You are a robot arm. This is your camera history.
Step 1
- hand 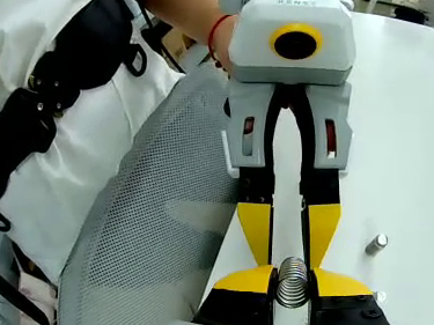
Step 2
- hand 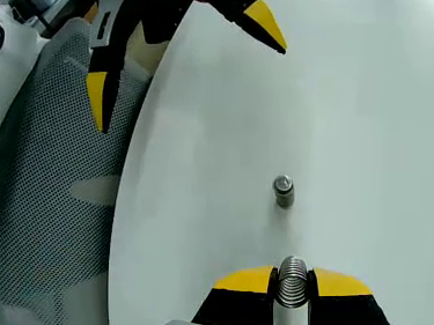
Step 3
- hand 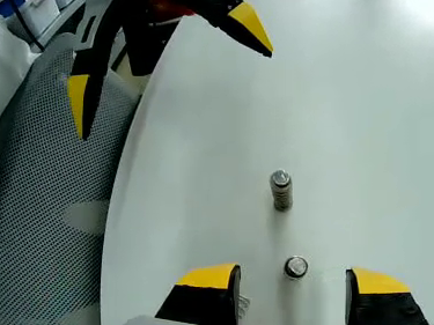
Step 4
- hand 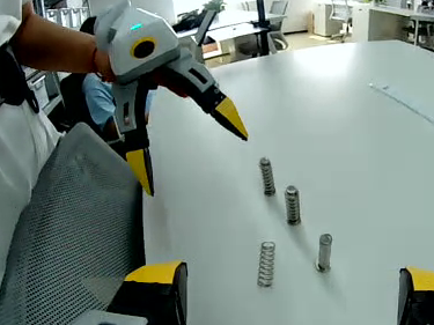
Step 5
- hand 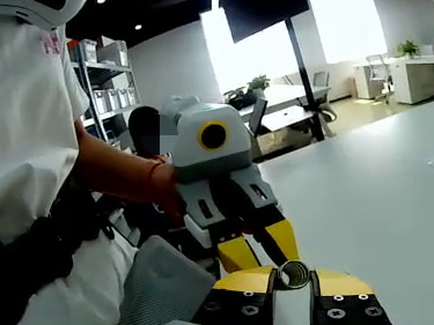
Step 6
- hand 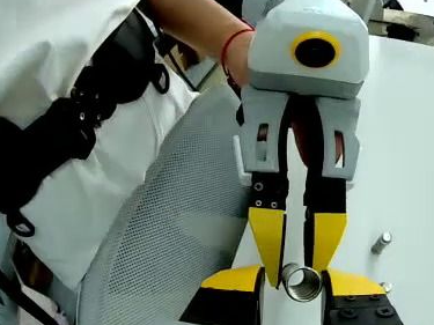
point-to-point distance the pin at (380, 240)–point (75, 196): 32.3 cm
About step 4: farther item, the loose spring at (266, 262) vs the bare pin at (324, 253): The loose spring
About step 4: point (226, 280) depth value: 25.0 cm
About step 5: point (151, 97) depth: 439.8 cm
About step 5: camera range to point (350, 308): 6.8 cm
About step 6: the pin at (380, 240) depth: 23.5 cm
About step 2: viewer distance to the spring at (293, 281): 9.9 cm
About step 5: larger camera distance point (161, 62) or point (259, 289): Point (161, 62)
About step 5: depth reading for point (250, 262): 15.4 cm
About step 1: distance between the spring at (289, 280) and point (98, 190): 20.0 cm
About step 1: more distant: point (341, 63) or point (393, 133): Point (393, 133)
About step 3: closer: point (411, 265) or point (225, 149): Point (411, 265)
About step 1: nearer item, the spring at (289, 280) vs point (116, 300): The spring at (289, 280)
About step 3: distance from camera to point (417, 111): 21.6 cm
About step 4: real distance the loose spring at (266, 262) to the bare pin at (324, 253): 7.0 cm
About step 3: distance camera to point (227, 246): 20.8 cm
